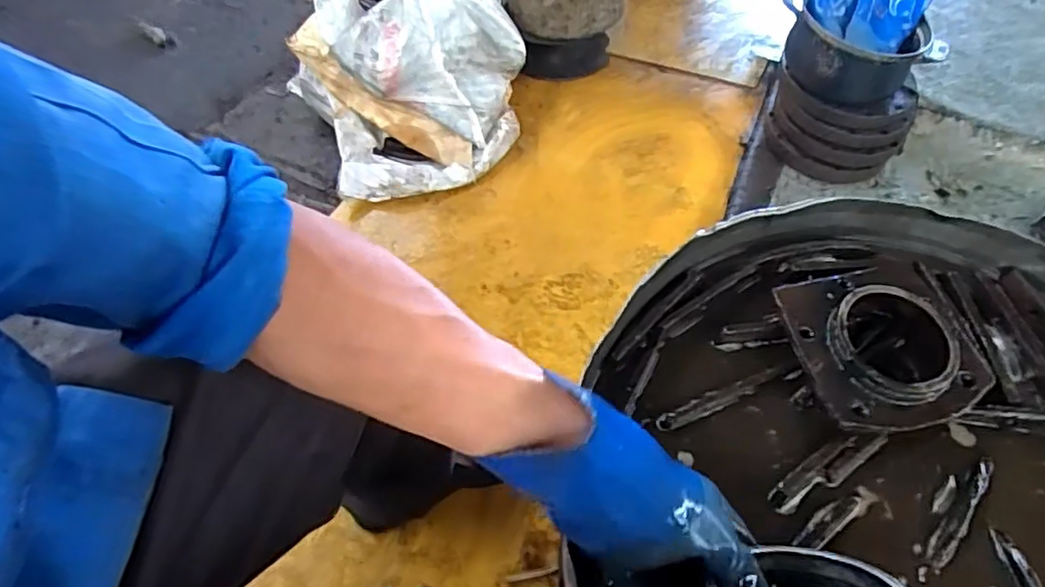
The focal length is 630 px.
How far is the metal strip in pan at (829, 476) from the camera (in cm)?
51.7
